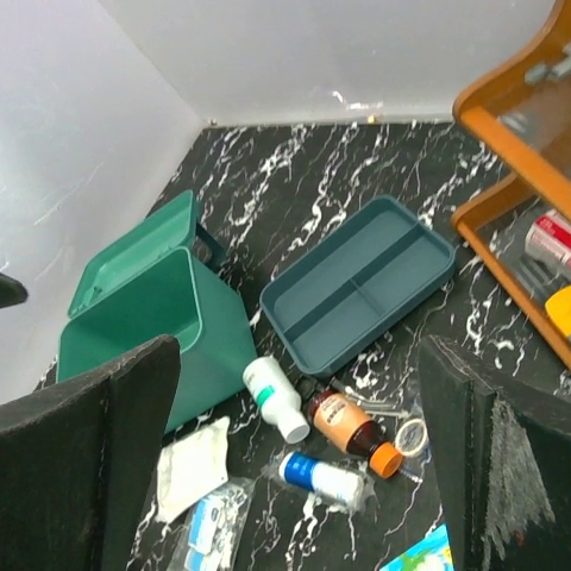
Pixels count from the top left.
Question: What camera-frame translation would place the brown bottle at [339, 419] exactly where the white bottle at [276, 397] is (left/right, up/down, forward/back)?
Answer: Left by 0.066 m, up by 0.010 m, forward by 0.047 m.

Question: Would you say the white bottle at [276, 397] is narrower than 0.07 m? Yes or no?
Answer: Yes.

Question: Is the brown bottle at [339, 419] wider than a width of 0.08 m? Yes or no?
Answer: No.

